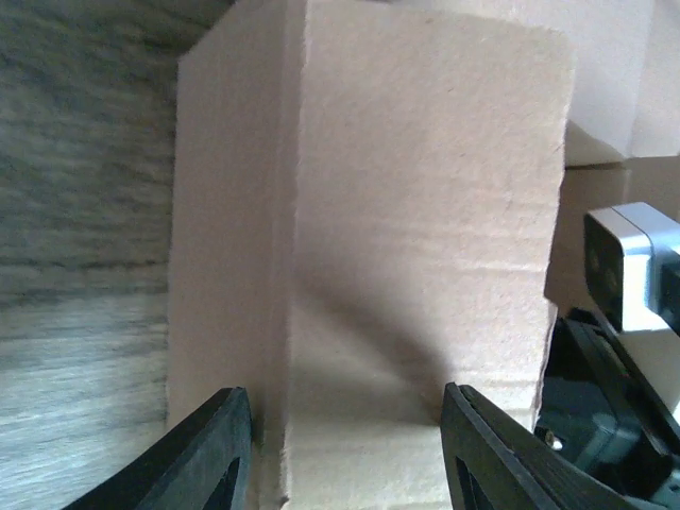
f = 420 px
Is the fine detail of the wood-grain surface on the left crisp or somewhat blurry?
Somewhat blurry
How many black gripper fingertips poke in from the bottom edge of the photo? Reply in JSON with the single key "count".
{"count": 2}
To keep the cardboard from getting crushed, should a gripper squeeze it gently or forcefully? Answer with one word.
Gently
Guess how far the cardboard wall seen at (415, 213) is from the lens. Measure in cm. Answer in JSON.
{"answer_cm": 8.5}
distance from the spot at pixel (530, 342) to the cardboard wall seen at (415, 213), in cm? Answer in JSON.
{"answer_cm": 4.1}
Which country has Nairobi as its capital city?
Kenya
